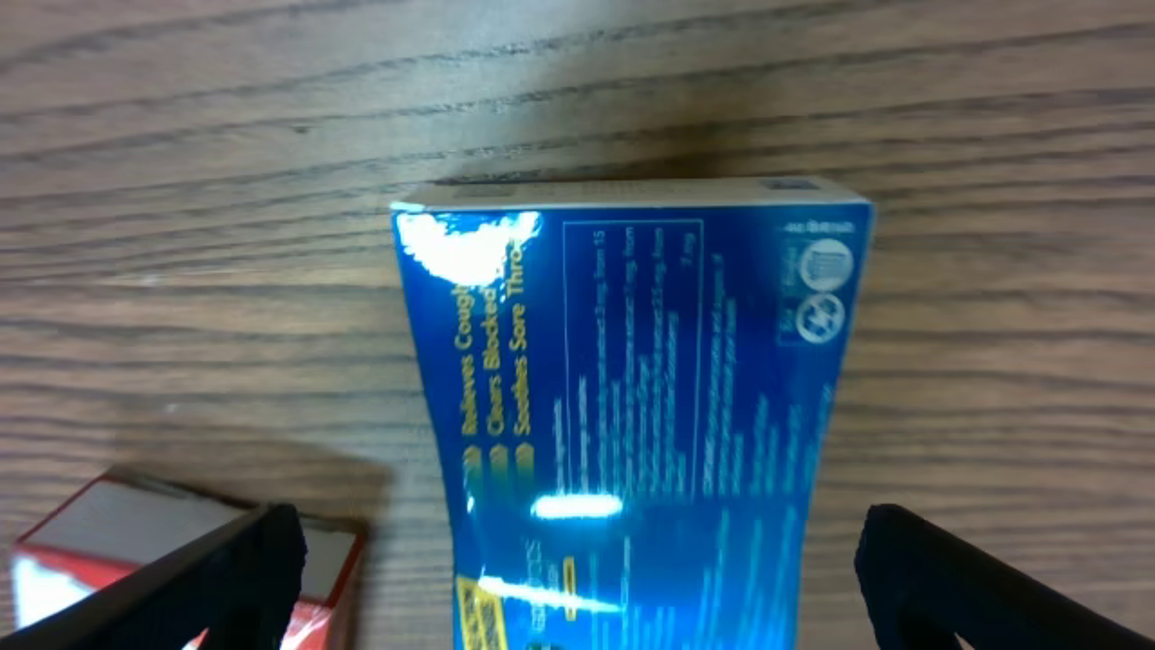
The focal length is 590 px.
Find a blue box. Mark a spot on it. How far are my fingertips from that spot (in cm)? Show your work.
Where the fingertips would meet: pixel (570, 537), depth ≈ 9.5 cm
Blue box: pixel (632, 307), depth ≈ 10.1 cm
Forward = object depth - fingertip depth = 10.1 - 9.5 = 0.6 cm
Right of the fingertips ≈ 1.1 cm
Down from the fingertips ≈ -3.7 cm
Straight-line distance = √(forward² + right² + down²) = √(0.6² + 1.1² + (-3.7)²) = 3.9 cm
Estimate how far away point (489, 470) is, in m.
0.11
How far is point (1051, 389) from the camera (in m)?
0.14
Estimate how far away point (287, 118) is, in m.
0.12
